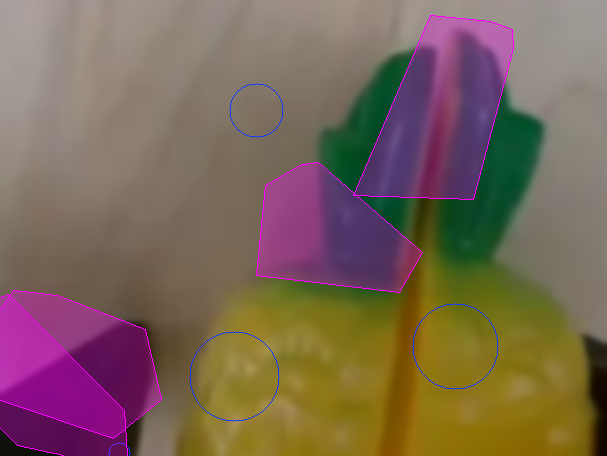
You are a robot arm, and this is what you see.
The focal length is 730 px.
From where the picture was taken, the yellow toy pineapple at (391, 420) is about 3 inches away.
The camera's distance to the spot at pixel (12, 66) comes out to 4 inches.
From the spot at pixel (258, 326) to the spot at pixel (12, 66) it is 2 inches.
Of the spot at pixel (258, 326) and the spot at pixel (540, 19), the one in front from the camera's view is the spot at pixel (258, 326).
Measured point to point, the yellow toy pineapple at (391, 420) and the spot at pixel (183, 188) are 2 inches apart.
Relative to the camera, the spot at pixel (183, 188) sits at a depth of 4 inches.
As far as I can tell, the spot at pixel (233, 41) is 4 inches from the camera.
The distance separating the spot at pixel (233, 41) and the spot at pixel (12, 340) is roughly 2 inches.
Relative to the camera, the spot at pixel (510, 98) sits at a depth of 4 inches.
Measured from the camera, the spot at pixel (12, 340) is 4 inches away.
